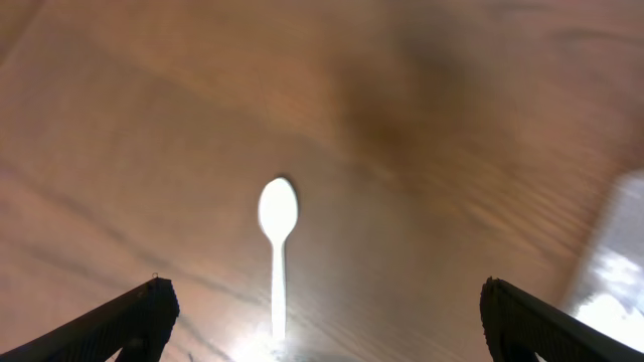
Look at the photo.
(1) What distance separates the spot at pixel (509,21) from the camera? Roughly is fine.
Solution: 16in.
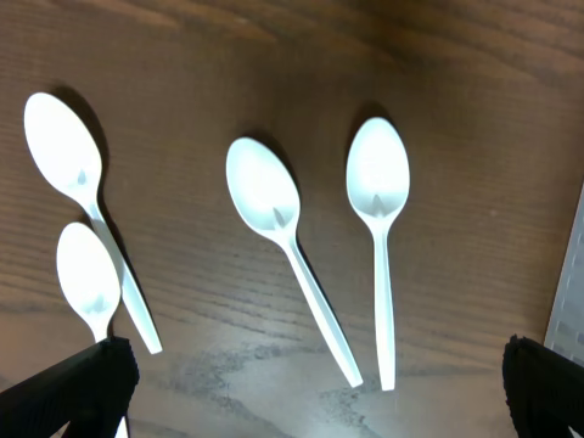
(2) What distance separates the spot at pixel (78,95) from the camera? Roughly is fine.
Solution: 10in.
